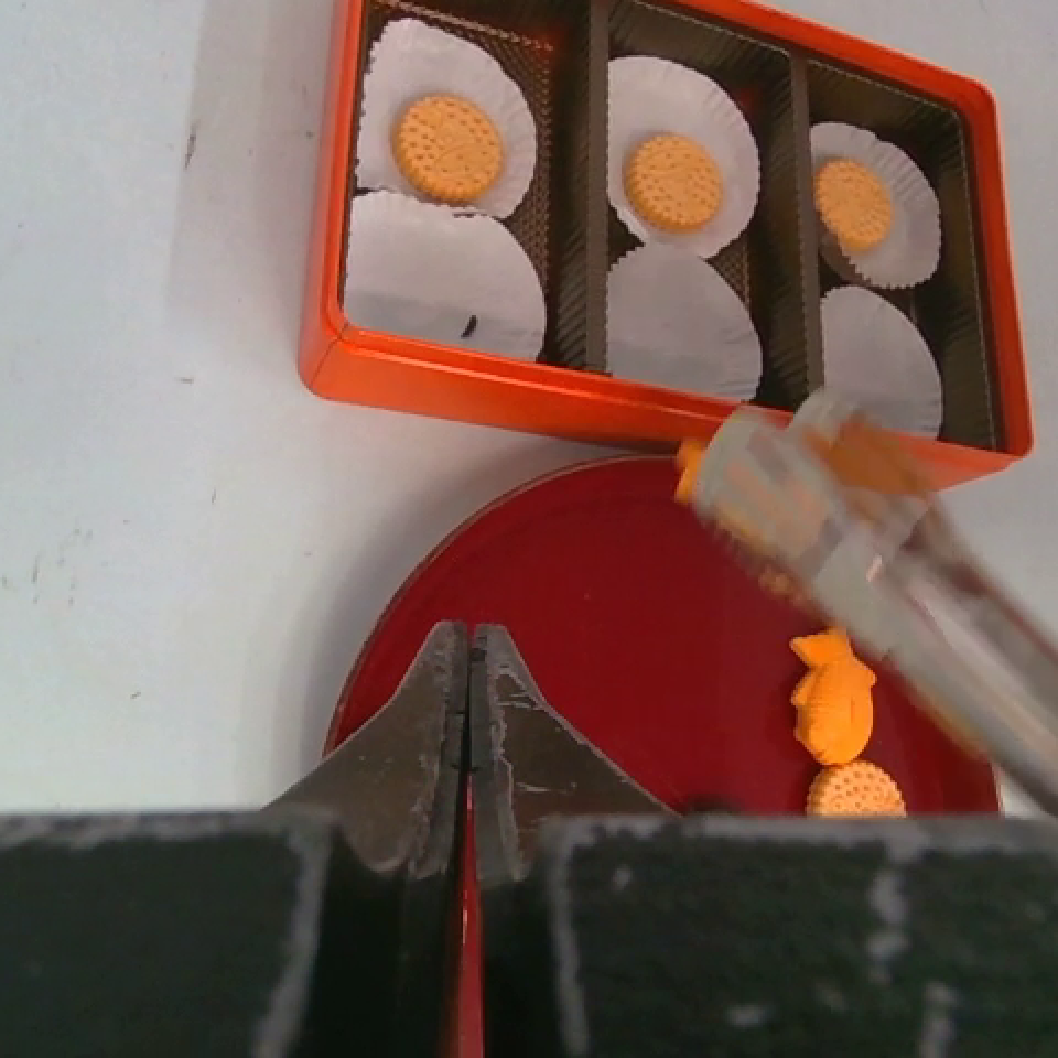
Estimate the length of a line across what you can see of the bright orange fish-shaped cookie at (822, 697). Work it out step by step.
Actual size ≈ 3.4 cm
Edge pixels: (792, 697), (869, 697)
Size in pixels = 869 - 792 = 77 px
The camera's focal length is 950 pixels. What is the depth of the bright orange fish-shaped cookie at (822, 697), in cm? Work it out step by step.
Distance from the camera = focal length × actual size / size in pixels = 950 × 3.4 / 77 = 41.9 cm
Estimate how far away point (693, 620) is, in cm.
40.4
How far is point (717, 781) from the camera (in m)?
0.392
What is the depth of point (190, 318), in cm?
36.4
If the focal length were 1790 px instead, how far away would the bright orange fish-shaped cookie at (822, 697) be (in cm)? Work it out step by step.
Distance from the camera = focal length × actual size / size in pixels = 1790 × 3.4 / 77 = 79.0 cm
